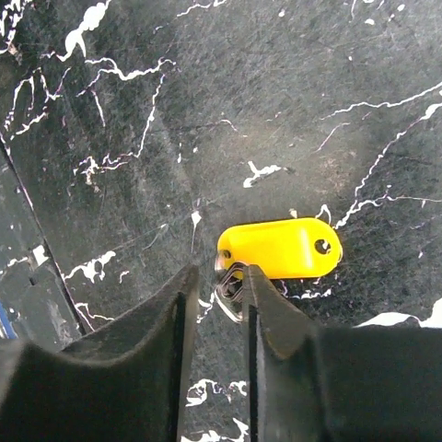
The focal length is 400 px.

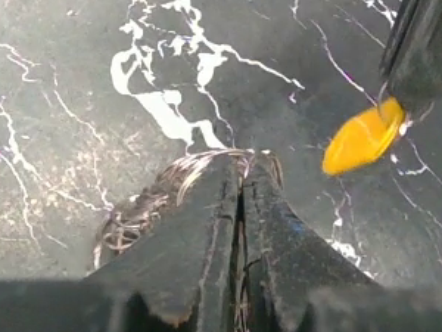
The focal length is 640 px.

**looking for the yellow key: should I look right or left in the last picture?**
right

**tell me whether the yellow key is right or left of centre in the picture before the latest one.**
right

